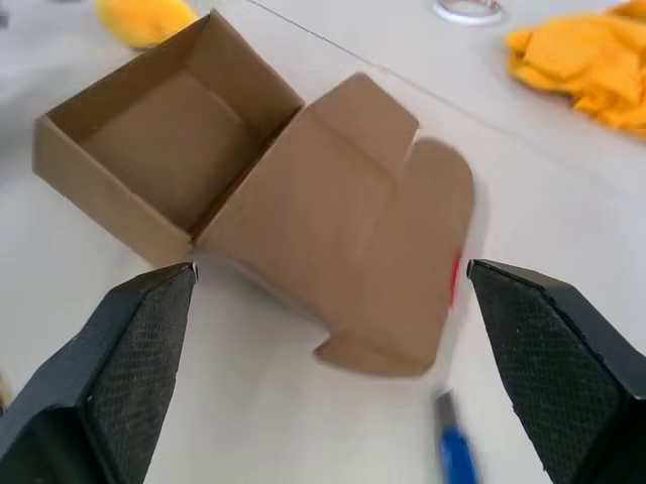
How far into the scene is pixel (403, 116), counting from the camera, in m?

About 0.296 m

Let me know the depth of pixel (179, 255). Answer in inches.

About 8.2 in

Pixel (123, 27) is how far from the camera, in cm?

About 39.3 cm

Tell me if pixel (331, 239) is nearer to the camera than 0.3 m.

Yes

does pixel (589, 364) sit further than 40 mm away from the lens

Yes

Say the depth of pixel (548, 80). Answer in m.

About 0.384 m

